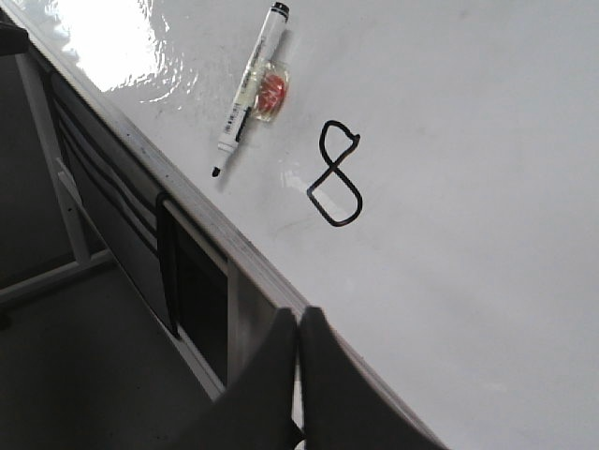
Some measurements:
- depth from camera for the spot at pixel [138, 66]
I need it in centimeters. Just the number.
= 46.1
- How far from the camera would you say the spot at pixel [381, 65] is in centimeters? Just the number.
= 30.9
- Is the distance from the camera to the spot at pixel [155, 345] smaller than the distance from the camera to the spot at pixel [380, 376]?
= No.
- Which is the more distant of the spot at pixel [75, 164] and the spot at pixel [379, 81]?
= spot at pixel [75, 164]
